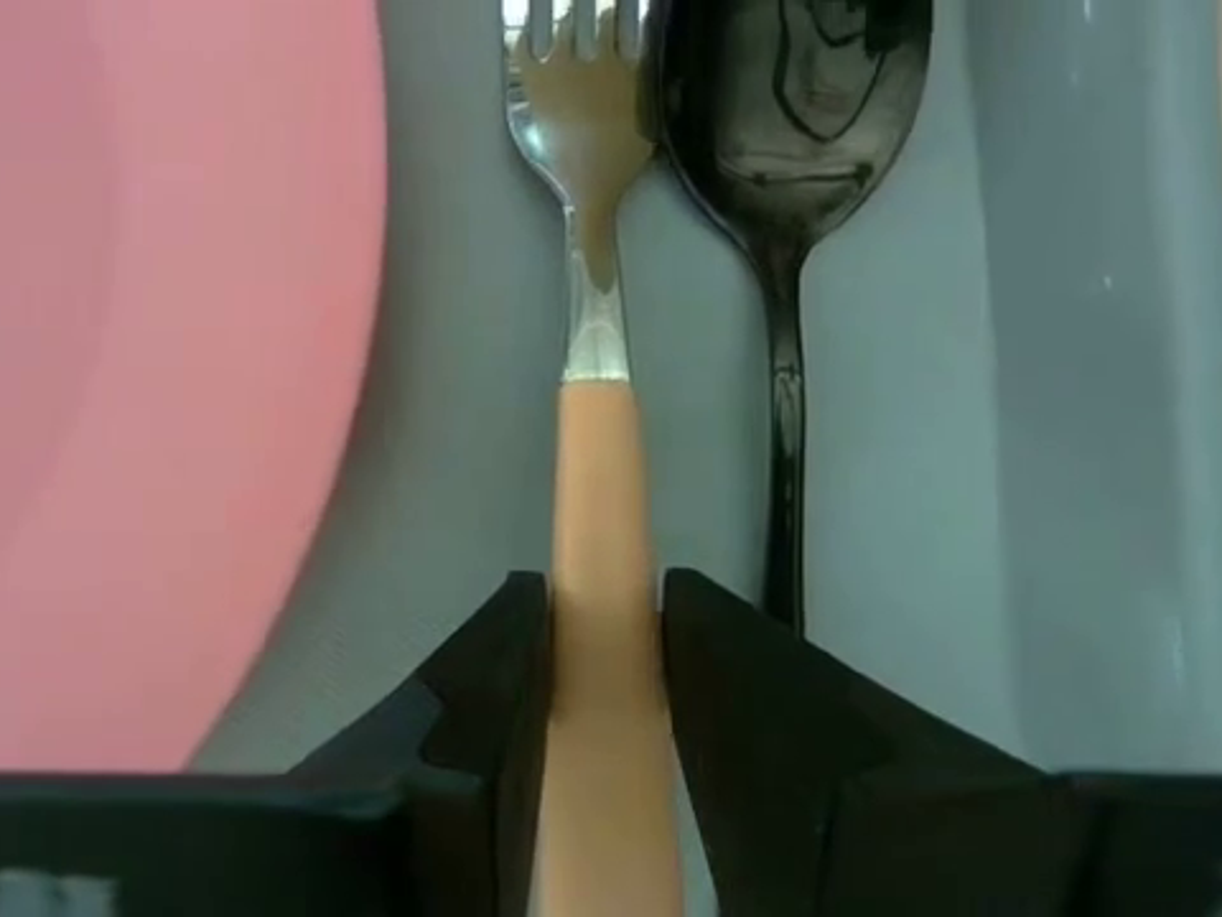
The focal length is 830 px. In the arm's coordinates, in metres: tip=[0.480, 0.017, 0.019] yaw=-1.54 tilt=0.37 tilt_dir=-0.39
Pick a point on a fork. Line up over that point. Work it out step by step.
Fork: pixel (594, 411)
Where the gripper would land: (592, 611)
Offset right in the picture ≈ 0.000 m
Offset up in the picture ≈ 0.026 m
Picture right, in the arm's axes = (cos(yaw), sin(yaw)) = (cos(-1.54), sin(-1.54)) = (0.031, -1.000)
Picture up, in the arm's axes = (-sin(yaw), cos(yaw)) = (1.000, 0.031)
Move = offset right × picture right + offset up × picture up = 0.000 × (0.031, -1.000) + 0.026 × (1.000, 0.031) = (0.026, 0.001) m
New position = tip + move = (0.480, 0.017) + (0.026, 0.001) = (0.506, 0.018) m
Distance to move = √(0.026² + 0.001²) = 0.026 m
Lined up to begin with (within 0.02 m)? 0.026 ≥ 0.02, so no
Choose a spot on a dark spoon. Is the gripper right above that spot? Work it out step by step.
Dark spoon: pixel (790, 154)
Where the gripper would land: (592, 611)
Offset right in the picture ≈ 0.029 m
Offset up in the picture ≈ 0.062 m
Picture right, in the arm's axes = (cos(yaw), sin(yaw)) = (cos(-1.54), sin(-1.54)) = (0.031, -1.000)
Picture up, in the arm's axes = (-sin(yaw), cos(yaw)) = (1.000, 0.031)
Move = offset right × picture right + offset up × picture up = 0.029 × (0.031, -1.000) + 0.062 × (1.000, 0.031) = (0.063, -0.027) m
New position = tip + move = (0.480, 0.017) + (0.063, -0.027) = (0.543, -0.010) m
Distance to move = √(0.063² + (-0.027)²) = 0.069 m
Lined up (within 0.02 m)? 0.069 ≥ 0.02, so no
